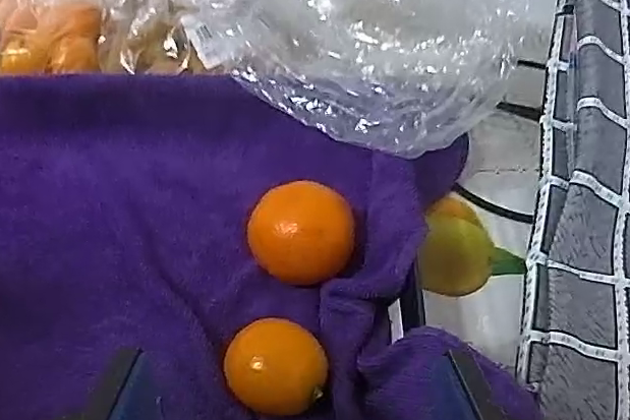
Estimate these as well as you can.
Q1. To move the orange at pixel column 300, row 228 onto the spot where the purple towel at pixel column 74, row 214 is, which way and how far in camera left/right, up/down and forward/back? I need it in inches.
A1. 4.2 inches to the left, 0.2 inches up, 1.8 inches forward.

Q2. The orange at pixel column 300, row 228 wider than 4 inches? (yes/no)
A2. No.

